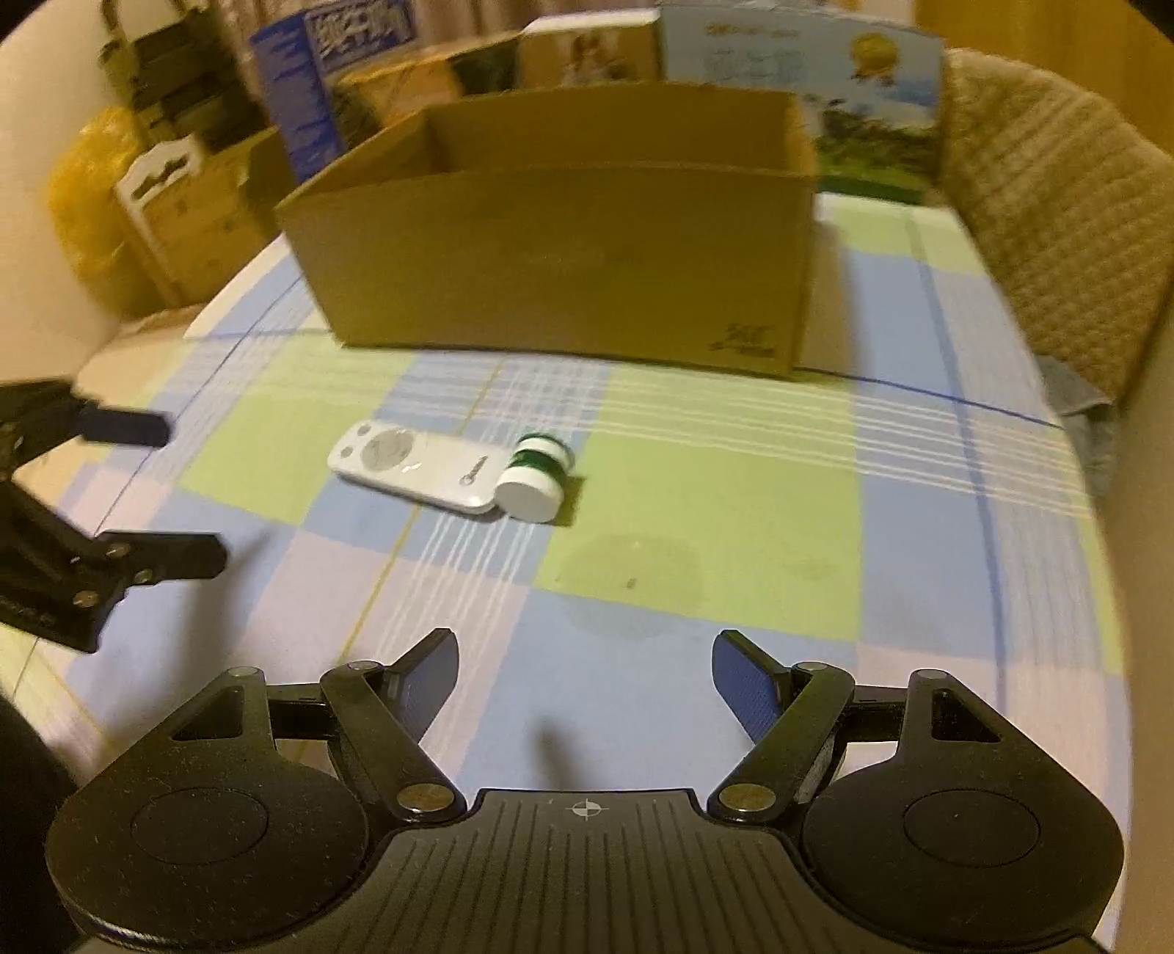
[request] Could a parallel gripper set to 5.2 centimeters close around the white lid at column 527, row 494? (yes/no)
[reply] Yes.
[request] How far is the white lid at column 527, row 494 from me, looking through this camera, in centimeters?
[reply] 25.1 centimeters or so.
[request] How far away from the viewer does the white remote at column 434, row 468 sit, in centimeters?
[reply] Maybe 27.6 centimeters.
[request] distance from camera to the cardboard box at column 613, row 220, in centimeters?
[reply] About 24.6 centimeters from the camera.
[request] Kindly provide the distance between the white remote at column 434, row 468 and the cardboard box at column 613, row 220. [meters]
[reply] That's roughly 0.156 meters.
